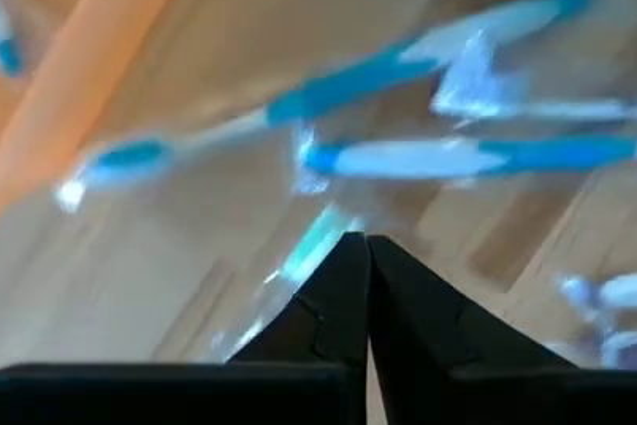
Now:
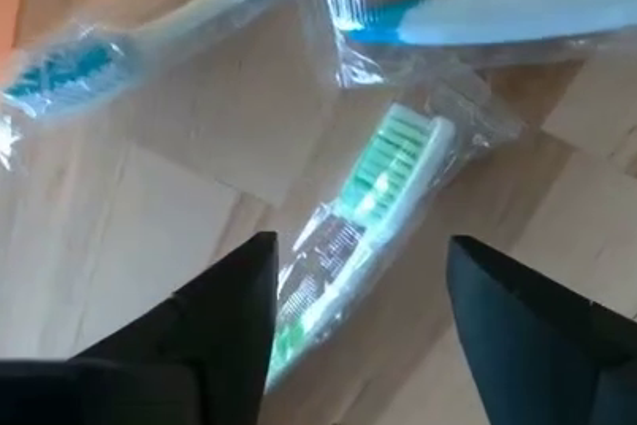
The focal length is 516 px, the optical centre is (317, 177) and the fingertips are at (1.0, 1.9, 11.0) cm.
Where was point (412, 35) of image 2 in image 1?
[342, 168]
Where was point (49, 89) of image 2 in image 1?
[113, 166]
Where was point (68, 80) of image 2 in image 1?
[130, 161]
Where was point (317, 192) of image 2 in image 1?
[270, 262]
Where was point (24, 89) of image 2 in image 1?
[102, 161]
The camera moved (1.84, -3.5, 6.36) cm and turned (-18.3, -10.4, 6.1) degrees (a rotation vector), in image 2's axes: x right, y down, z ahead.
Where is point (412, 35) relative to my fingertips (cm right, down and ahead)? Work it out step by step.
Same point in image 1: (342, 168)
Lens distortion: small
Without the rotation = (342, 168) rotated by (18.3, 10.4, -6.1) degrees = (432, -15)
Parallax in y = -15 - 35 = -50 px
Pixels from centre = -15 - 177 = -192 px
Depth = (focal length · move down - pixels from centre · move ahead) / parallax = (516 · (-3.5) - (-192) · 6.36) / (-50) = (-1806 - (-1221.12)) / (-50) = -584.88 / (-50) = 11.7 cm
Right of the camera = (x - centre x) · depth / focal length = (412 - 317) · 11.7 / 516 = 2.2 cm
Down from the camera = (y - centre y) · depth / focal length = (35 - 177) · 11.7 / 516 = -3.2 cm
Offset = (right, down, depth) - fingertips = (2.2, -3.2, 11.7) - (1.0, 1.9, 11.0) = (1.2, -5.1, 0.7) cm
If I closed now, would that point be between the fingertips? no
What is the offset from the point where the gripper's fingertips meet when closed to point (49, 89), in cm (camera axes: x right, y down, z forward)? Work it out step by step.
Same point in image 1: (113, 166)
Lens distortion: small
Without the rotation = (113, 166) rotated by (18.3, 10.4, -6.1) degrees = (199, 17)
Parallax in x = 199 - 49 = 150 px
Pixels from centre = 199 - 317 = -118 px
Depth = (focal length · move right - pixels from centre · move ahead) / parallax = (516 · 1.84 - (-118) · 6.36) / 150 = (949.44 - (-750.48)) / 150 = 1699.92 / 150 = 11.3 cm
Right of the camera = (x - centre x) · depth / focal length = (49 - 317) · 11.3 / 516 = -5.9 cm
Down from the camera = (y - centre y) · depth / focal length = (89 - 177) · 11.3 / 516 = -1.9 cm
Offset = (right, down, depth) - fingertips = (-5.9, -1.9, 11.3) - (1.0, 1.9, 11.0) = (-6.9, -3.8, 0.3) cm
If I closed now, would that point be between the fingertips? no
